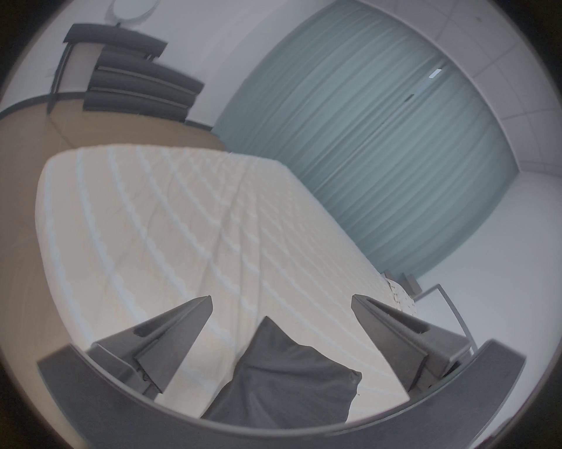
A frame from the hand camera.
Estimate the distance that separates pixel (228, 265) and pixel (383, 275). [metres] 1.936
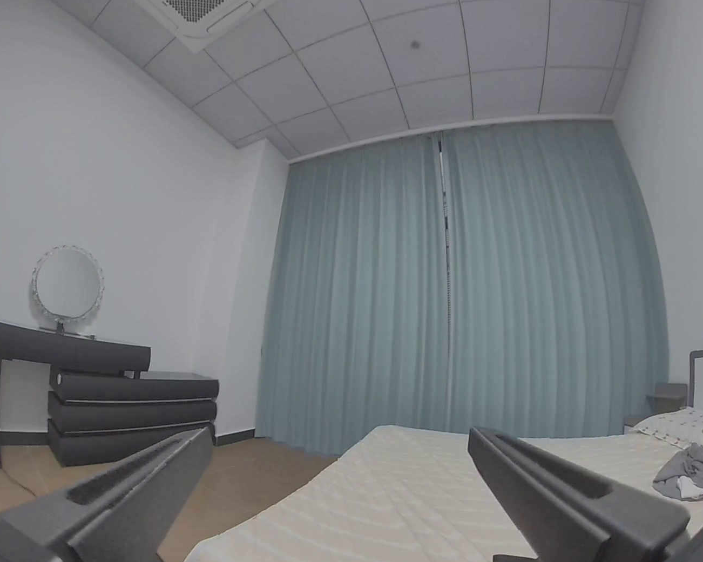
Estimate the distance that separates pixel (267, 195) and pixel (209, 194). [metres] 0.580
